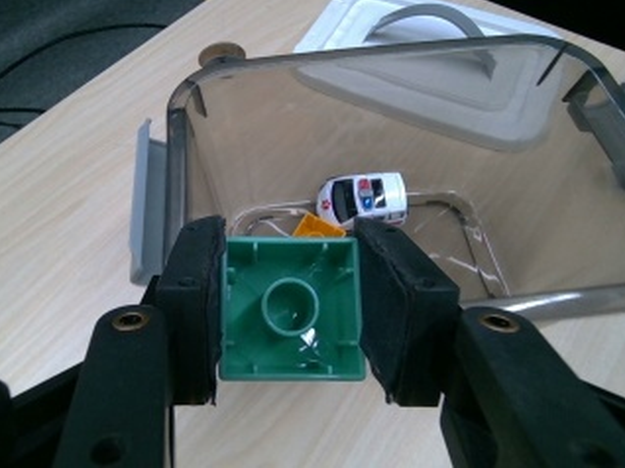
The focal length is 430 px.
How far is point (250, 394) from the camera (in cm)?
27.9
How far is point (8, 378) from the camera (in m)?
0.291
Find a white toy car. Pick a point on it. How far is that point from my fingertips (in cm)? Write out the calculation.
Where the fingertips would meet: at (287, 260), depth ≈ 11.4 cm
White toy car: at (366, 195), depth ≈ 29.5 cm
Forward = object depth - fingertip depth = 29.5 - 11.4 = 18.1 cm
Right of the fingertips ≈ 7.0 cm
Down from the fingertips ≈ -3.3 cm
Total distance = √(forward² + right² + down²) = √(18.1² + 7.0² + (-3.3)²) = 19.7 cm
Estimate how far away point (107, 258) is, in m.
0.334
